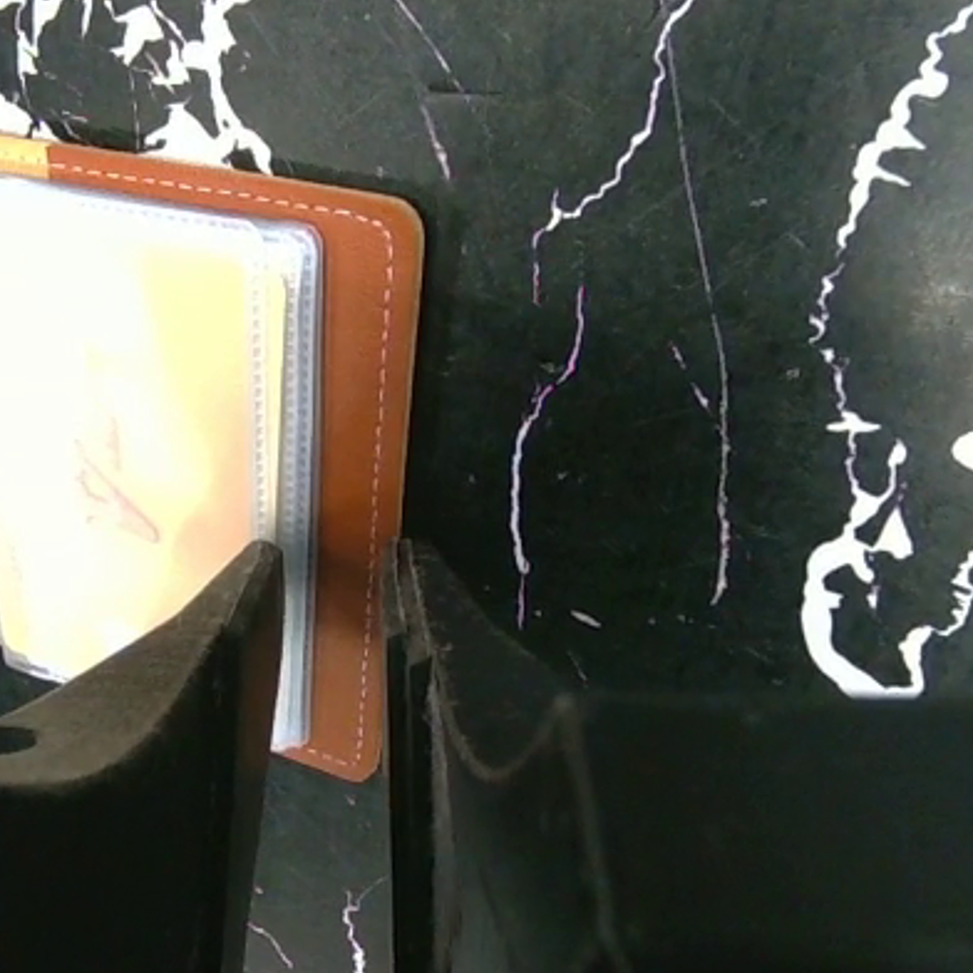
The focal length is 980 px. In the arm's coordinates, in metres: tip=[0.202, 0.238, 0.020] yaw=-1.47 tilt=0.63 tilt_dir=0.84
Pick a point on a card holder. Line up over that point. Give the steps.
Card holder: pixel (341, 251)
Where the gripper would land: (331, 555)
Offset right in the image ≈ 0.002 m
Offset up in the image ≈ 0.047 m
Image right, in the arm's axes = (cos(yaw), sin(yaw)) = (cos(-1.47), sin(-1.47)) = (0.101, -0.995)
Image up, in the arm's axes = (-sin(yaw), cos(yaw)) = (0.995, 0.101)
Move = offset right · image right + offset up · image up = 0.002 · (0.101, -0.995) + 0.047 · (0.995, 0.101) = (0.047, 0.003) m
Goal = tip + move = (0.202, 0.238) + (0.047, 0.003) = (0.249, 0.241) m
Length of the move = √(0.047² + 0.003²) = 0.047 m
Lined up to begin with (within 0.02 m)? 0.047 ≥ 0.02, so no
